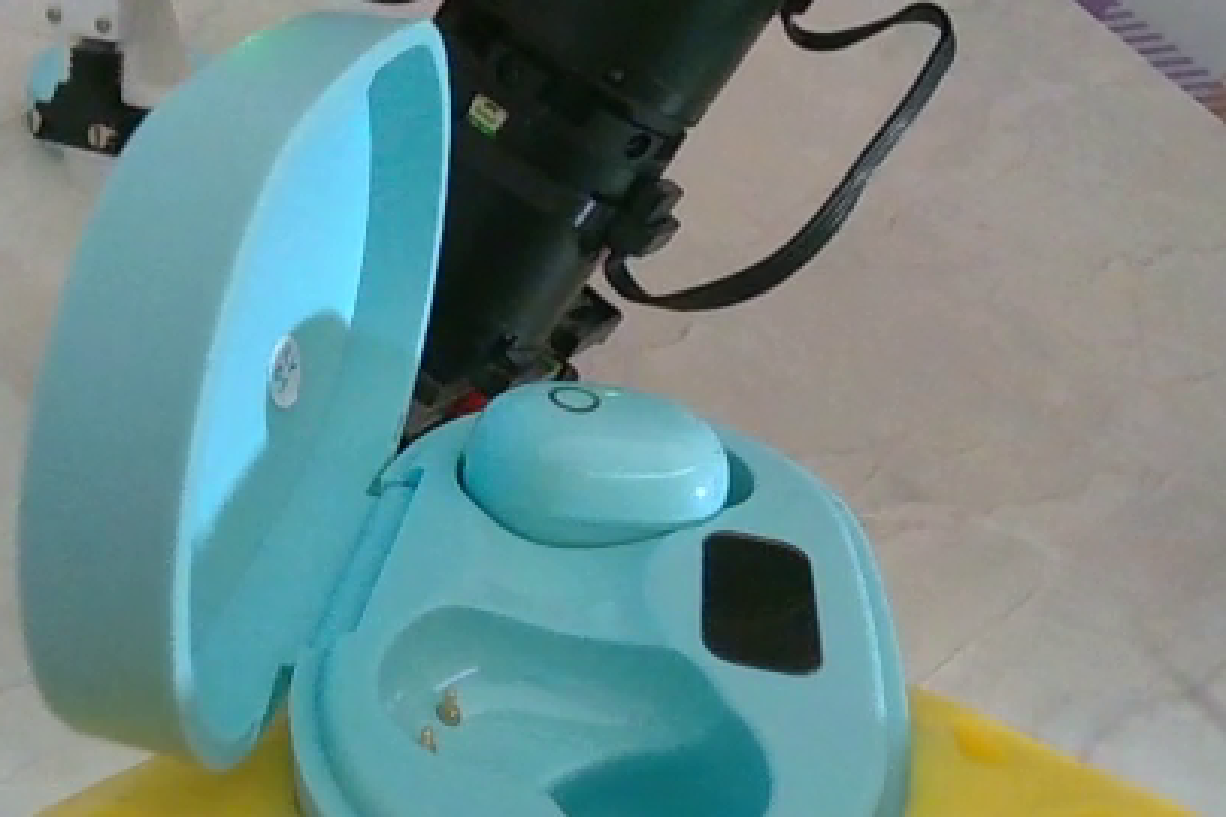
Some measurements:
Locate the open case seen at (349, 770) first; is the seated earbud on its left or right side in the image? Answer: Right.
Please state whether the seated earbud is down or up from the open case seen at (349, 770) in the image frame. Answer: Up.
